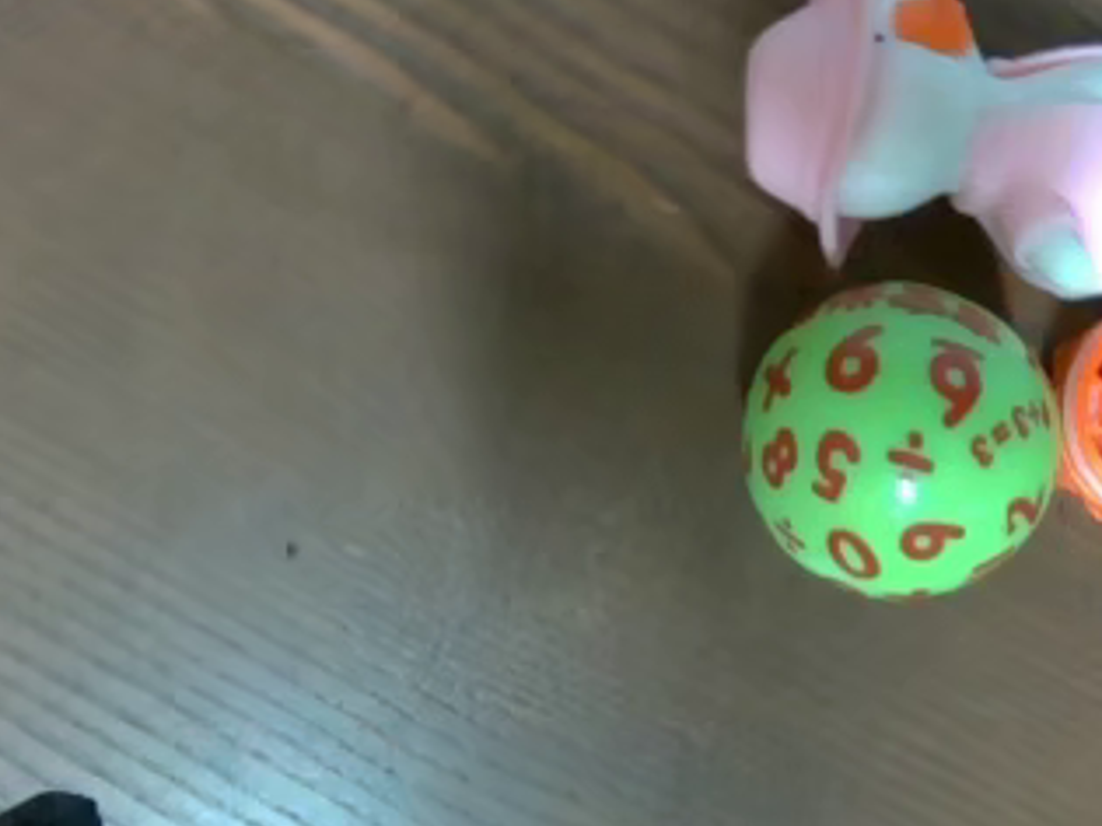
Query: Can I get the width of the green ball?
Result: ~6 cm
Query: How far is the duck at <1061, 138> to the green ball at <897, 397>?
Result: ~7 cm
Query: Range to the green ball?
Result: ~21 cm
